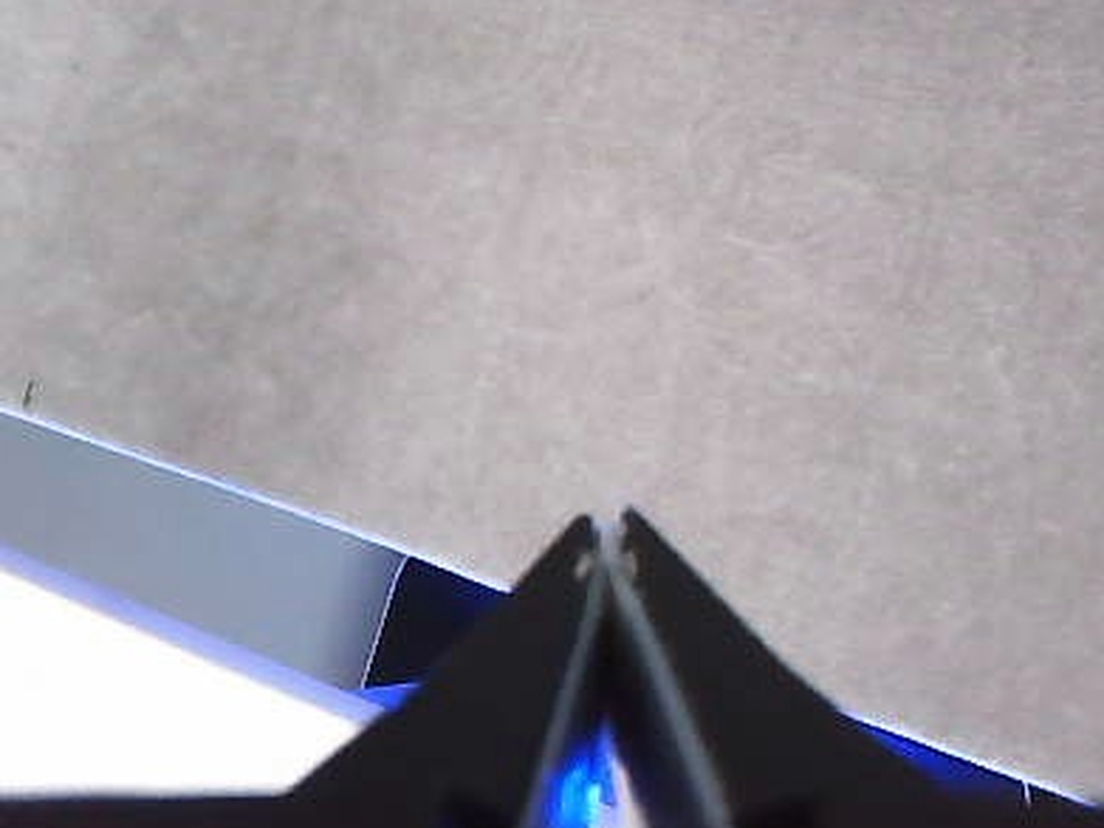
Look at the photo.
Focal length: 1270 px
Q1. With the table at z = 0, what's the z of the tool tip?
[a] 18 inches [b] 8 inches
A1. b

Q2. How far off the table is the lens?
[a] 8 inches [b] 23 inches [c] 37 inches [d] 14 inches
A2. d

